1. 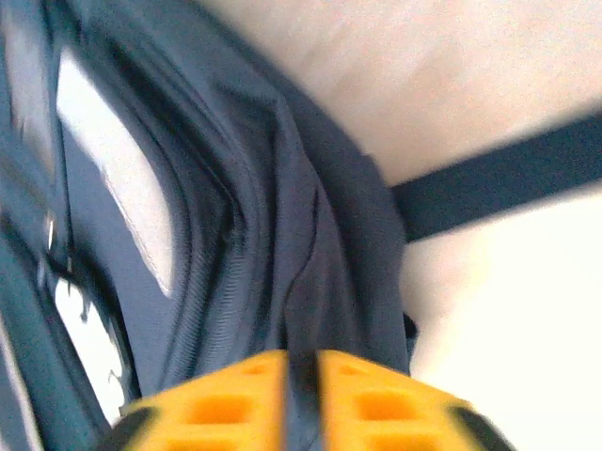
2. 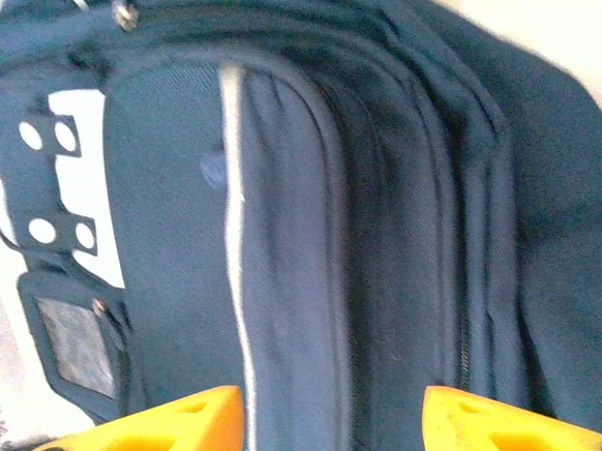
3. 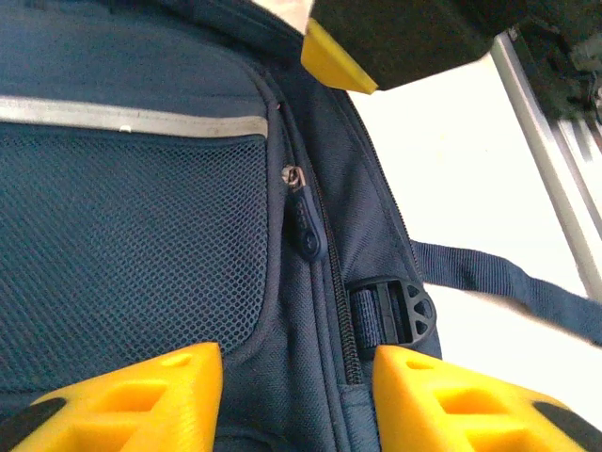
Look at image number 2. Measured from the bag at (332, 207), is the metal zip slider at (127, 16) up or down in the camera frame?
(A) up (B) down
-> (A) up
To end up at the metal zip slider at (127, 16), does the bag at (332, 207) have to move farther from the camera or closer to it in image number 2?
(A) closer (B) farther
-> (B) farther
